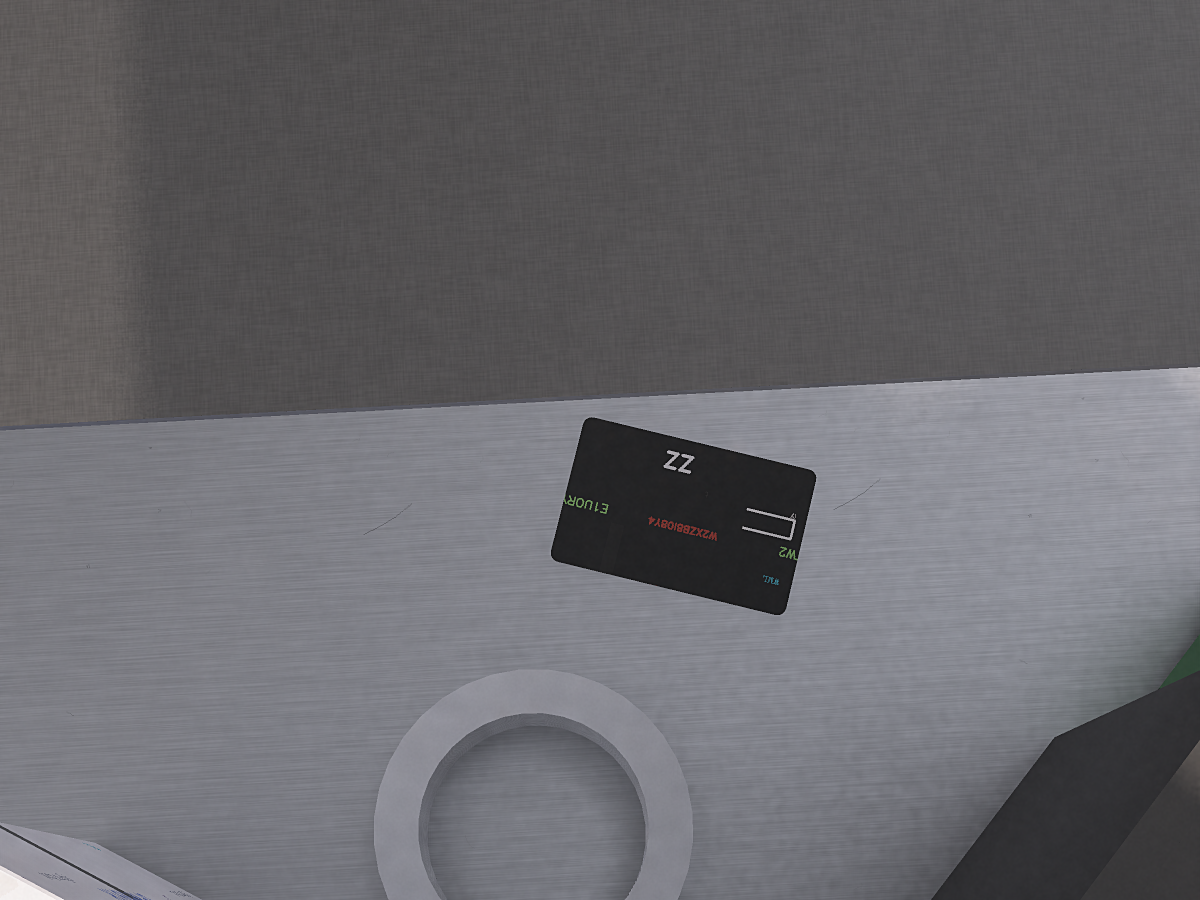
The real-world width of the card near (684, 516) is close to 54 millimeters.
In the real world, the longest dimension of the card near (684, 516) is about 86 millimeters.
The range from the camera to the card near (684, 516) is 882 millimeters.
